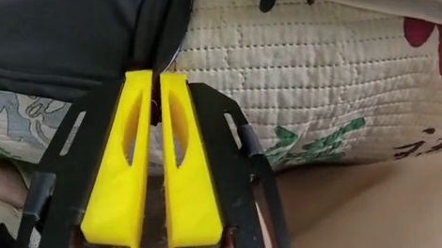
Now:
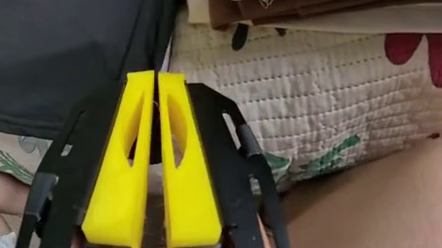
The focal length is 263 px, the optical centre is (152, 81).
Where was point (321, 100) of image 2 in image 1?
[344, 72]
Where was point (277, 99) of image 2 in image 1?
[300, 67]
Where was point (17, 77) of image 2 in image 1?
out of view
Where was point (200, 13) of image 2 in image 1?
out of view
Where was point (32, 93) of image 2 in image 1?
[15, 38]
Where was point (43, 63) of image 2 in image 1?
[34, 5]
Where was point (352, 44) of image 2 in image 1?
[374, 22]
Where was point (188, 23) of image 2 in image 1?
out of view
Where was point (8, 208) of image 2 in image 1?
out of view
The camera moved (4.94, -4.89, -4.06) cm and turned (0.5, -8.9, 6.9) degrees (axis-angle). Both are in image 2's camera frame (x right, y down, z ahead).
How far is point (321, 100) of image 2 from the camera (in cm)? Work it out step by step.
Match in image 1: (344, 72)
Lens distortion: too large to triangulate
Depth by eye ~ 22.7 cm
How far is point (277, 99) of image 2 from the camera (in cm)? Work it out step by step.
Match in image 1: (300, 67)
Lens distortion: too large to triangulate
Depth by eye ~ 24.9 cm
